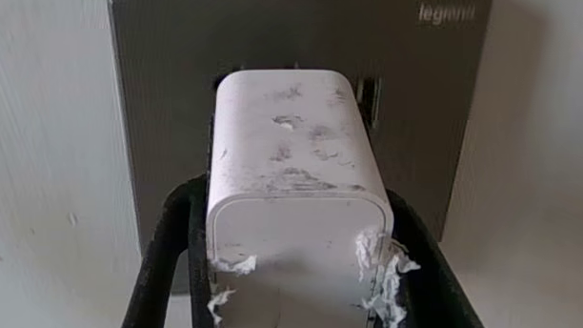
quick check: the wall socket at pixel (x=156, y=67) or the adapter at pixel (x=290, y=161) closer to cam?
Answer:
adapter
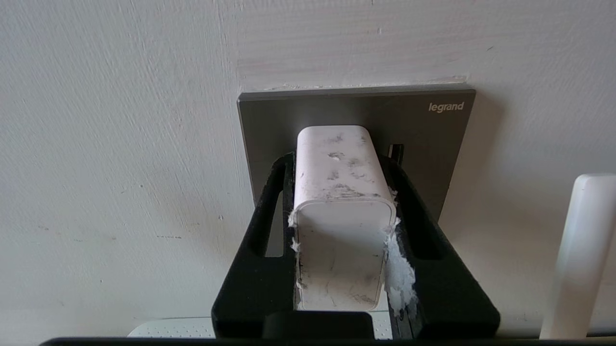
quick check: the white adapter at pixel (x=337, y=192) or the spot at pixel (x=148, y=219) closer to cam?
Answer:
white adapter at pixel (x=337, y=192)
